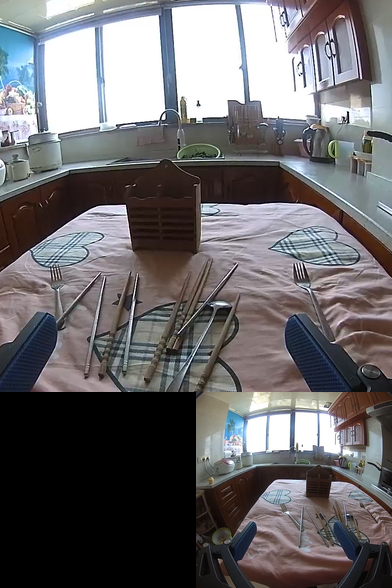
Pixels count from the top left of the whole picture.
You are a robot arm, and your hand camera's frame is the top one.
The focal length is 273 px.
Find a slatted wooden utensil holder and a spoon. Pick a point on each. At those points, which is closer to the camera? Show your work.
Slatted wooden utensil holder: at (163, 217), depth ≈ 51.8 cm
Spoon: at (174, 388), depth ≈ 24.0 cm
Comparison: 24.0 < 51.8
Closer to the camera: spoon
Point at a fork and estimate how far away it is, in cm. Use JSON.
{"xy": [57, 290], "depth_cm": 42.0}
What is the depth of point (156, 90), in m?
2.03
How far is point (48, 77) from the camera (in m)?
2.09
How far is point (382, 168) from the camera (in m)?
0.79
